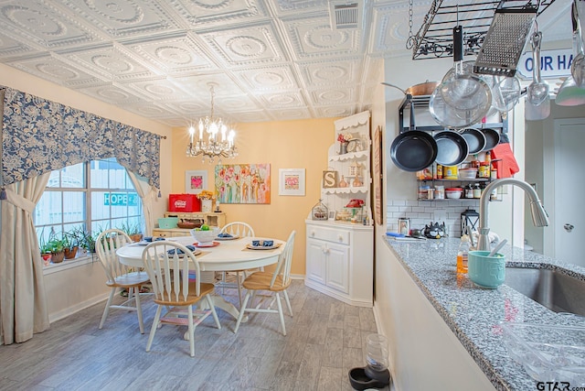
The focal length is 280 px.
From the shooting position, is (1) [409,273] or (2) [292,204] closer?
(1) [409,273]

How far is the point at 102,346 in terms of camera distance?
2.30 m

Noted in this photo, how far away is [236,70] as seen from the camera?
8.45 feet

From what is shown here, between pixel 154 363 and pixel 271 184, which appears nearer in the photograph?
pixel 154 363

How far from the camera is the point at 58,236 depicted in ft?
9.80

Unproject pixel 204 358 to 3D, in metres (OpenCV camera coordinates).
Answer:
(-0.68, 1.25, 2.15)

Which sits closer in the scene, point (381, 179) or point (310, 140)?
point (381, 179)

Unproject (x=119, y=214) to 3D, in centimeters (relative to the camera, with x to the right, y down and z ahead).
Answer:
(-234, 26, 378)

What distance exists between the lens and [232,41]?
2.10m

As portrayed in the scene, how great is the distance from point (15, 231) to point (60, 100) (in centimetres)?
138

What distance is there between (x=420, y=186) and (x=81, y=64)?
10.1 ft

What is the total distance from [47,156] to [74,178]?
1.75 ft

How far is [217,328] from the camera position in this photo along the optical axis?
262cm

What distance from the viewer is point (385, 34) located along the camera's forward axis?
1998 millimetres

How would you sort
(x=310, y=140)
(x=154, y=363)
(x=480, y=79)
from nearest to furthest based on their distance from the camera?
(x=480, y=79), (x=154, y=363), (x=310, y=140)

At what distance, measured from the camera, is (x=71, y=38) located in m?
2.06

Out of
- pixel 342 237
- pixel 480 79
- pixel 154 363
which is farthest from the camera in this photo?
pixel 342 237

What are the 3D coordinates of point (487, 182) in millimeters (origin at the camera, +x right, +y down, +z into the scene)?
(1447, -95, 2076)

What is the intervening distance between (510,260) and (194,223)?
3.79m

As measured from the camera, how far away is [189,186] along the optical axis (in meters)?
4.59

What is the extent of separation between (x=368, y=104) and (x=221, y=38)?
2087 mm

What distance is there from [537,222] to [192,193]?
440cm

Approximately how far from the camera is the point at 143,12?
1.77m
